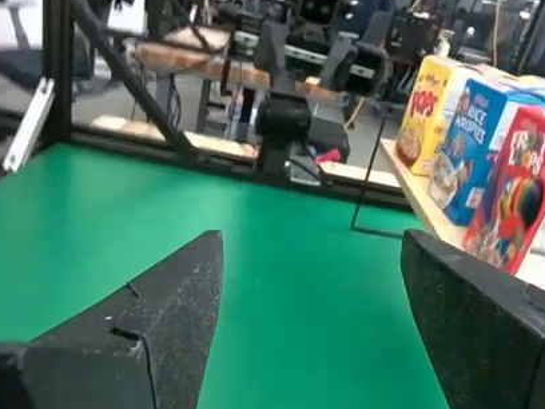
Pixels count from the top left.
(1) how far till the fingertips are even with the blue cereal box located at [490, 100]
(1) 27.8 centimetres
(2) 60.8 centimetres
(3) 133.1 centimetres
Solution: (1) 27.8 centimetres
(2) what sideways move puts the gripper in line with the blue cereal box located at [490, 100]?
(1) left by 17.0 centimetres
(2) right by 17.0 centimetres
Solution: (2) right by 17.0 centimetres
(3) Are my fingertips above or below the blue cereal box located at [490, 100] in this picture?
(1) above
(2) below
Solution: (2) below
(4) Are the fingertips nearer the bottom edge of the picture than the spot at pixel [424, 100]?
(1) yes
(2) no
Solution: (1) yes
